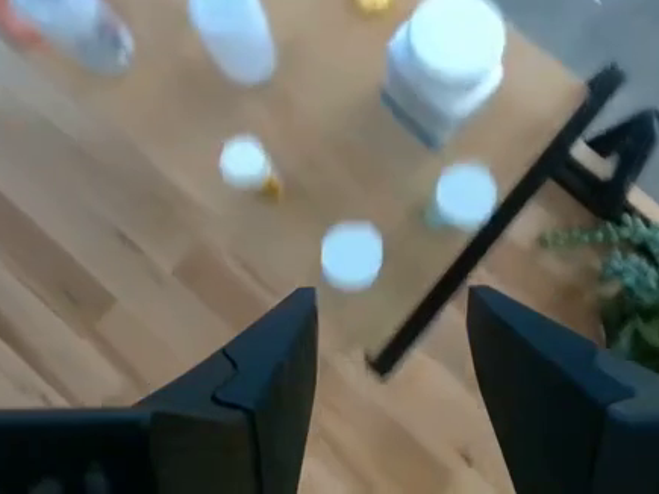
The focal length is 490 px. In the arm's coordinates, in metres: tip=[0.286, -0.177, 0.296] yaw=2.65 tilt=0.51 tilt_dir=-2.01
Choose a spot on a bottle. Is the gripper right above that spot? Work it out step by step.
Bottle: at (56, 0)
Where the gripper would land: (383, 301)
Error right in the image ≈ -0.151 m
Error up in the image ≈ 0.135 m
Image right, in the arm's axes = (cos(yaw), sin(yaw)) = (cos(2.65), sin(2.65)) = (-0.882, 0.472)
Image up, in the arm's axes = (-sin(yaw), cos(yaw)) = (-0.472, -0.882)
Move = error right * image right + error up * image up = -0.151 * (-0.882, 0.472) + 0.135 * (-0.472, -0.882) = (0.069, -0.190) m
Goal = tip + move = (0.286, -0.177) + (0.069, -0.190) = (0.355, -0.367) m
Length of the move = sqrt(0.069^2 + (-0.190)^2) = 0.202 m
Lined up (within 0.02 m)? 0.202 >= 0.02, so no
